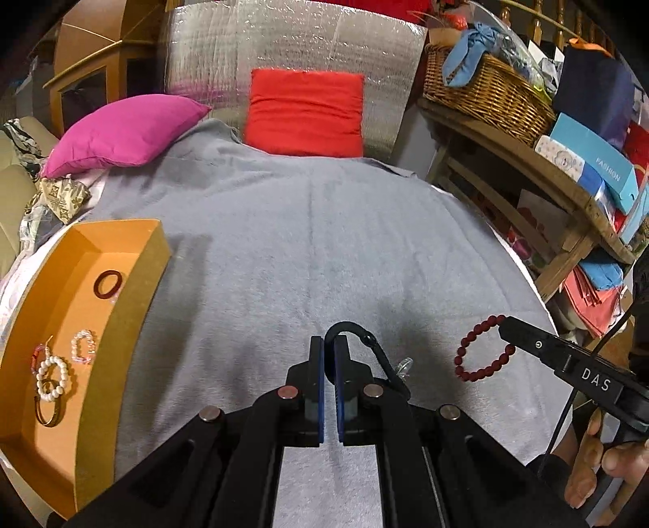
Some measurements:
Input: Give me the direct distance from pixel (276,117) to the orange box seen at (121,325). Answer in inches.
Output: approximately 29.9 inches
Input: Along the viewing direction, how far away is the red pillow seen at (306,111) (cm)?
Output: approximately 69.2 centimeters
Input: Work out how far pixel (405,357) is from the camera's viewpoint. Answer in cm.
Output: approximately 25.9 centimeters
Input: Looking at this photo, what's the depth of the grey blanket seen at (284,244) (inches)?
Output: approximately 13.9 inches
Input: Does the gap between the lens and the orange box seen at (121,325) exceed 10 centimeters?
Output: yep
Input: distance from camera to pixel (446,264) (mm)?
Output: approximately 391 millimeters
